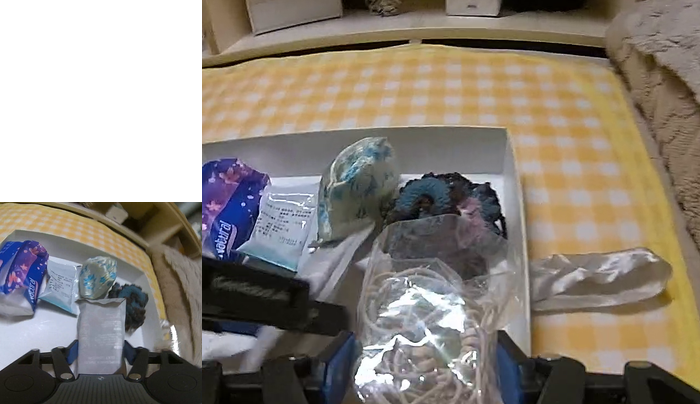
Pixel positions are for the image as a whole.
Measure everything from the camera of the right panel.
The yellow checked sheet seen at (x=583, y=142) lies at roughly 41.7 centimeters from the camera.
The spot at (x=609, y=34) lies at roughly 52.7 centimeters from the camera.
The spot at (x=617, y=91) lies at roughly 49.0 centimeters from the camera.
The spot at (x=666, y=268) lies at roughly 27.0 centimeters from the camera.
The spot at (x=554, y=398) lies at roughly 7.2 centimeters from the camera.
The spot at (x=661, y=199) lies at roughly 35.7 centimeters from the camera.
